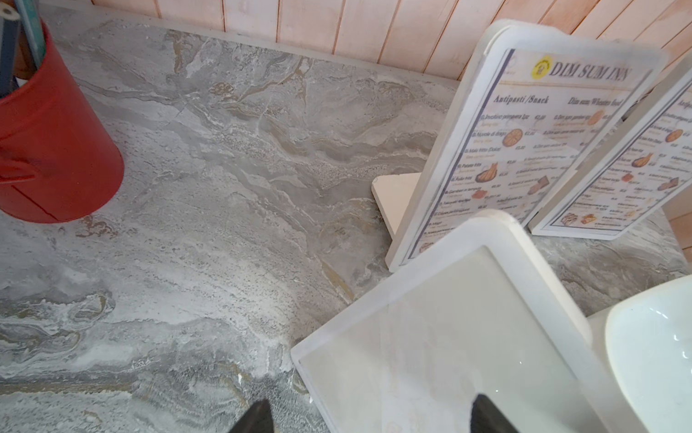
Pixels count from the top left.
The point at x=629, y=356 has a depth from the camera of 34.4 centimetres.
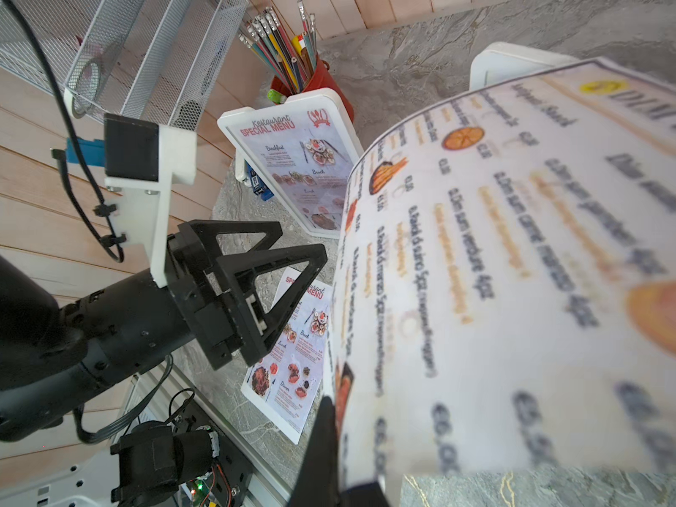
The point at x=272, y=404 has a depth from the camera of 44.6 centimetres.
